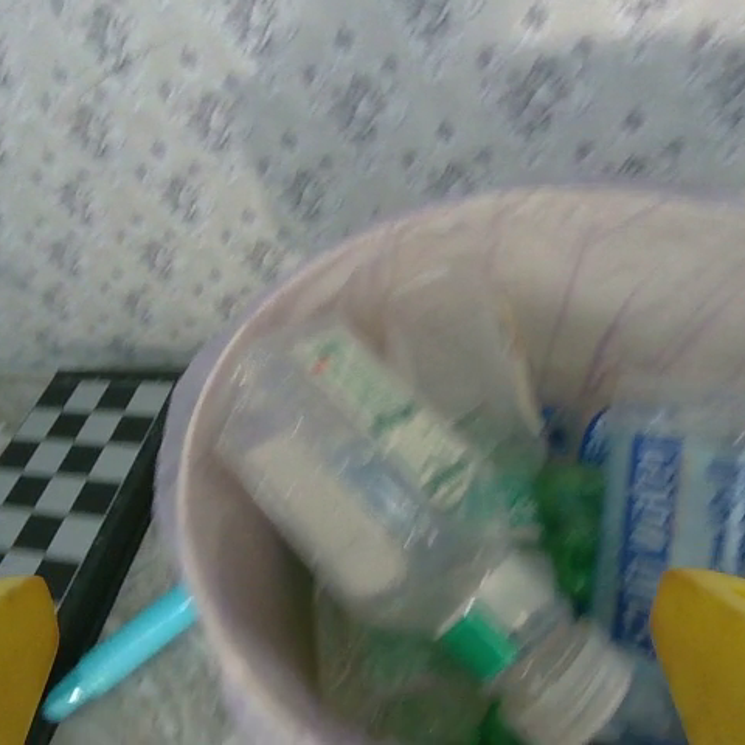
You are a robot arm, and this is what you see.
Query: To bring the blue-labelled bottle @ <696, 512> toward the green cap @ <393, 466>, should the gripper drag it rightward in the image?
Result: no
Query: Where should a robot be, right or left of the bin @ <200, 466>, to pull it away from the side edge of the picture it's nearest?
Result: right
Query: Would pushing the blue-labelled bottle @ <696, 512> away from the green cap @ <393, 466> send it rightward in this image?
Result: yes
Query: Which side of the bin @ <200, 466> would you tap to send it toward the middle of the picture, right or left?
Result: left
